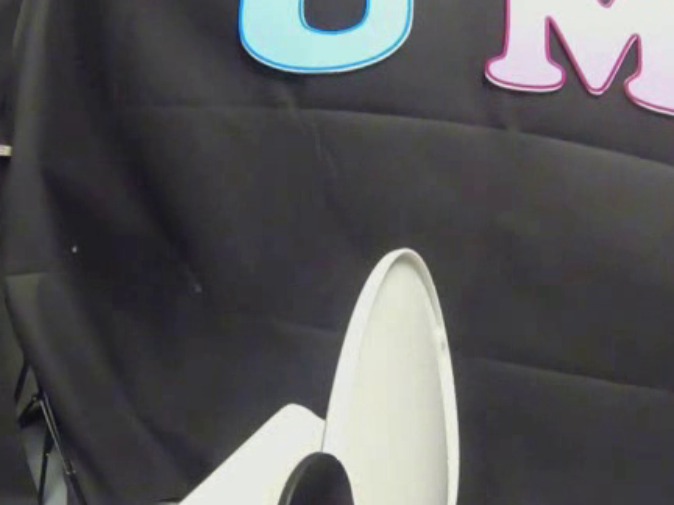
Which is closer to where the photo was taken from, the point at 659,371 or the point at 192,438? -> The point at 659,371.
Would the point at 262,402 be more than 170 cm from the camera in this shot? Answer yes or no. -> No.
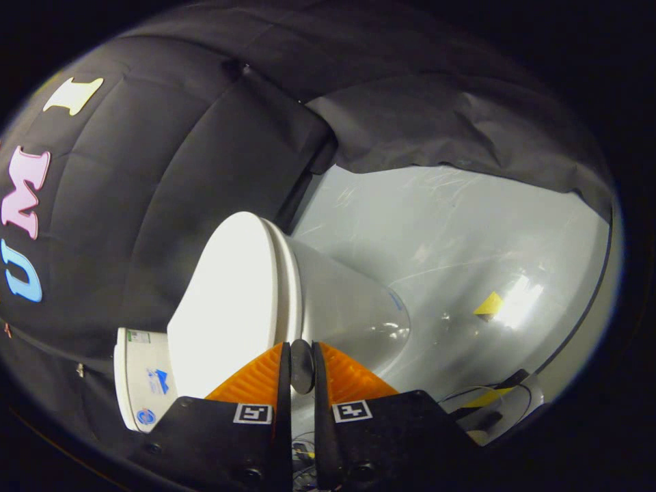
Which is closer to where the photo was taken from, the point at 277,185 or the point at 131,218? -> The point at 131,218.
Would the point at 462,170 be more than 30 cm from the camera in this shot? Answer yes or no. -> Yes.
